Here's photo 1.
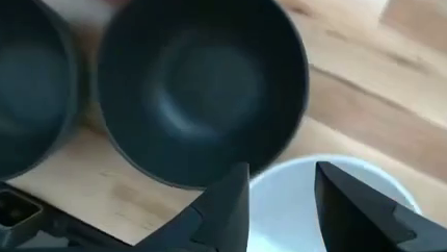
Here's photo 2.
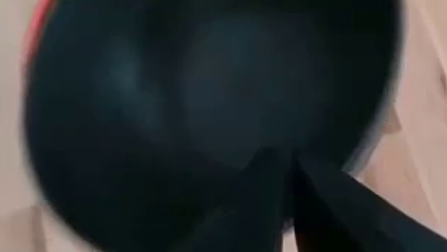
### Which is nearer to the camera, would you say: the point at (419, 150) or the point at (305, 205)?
The point at (305, 205)

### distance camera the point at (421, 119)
34.4 centimetres

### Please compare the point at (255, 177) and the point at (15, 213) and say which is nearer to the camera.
The point at (255, 177)

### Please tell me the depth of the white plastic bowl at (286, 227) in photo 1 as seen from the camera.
30.8 centimetres

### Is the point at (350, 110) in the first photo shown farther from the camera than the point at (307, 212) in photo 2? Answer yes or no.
Yes

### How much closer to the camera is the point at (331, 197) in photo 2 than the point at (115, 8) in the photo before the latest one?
23.5 centimetres

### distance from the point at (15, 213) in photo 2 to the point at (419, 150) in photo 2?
34.4 centimetres

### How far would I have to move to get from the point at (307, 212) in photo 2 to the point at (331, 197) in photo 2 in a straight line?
1.1 centimetres

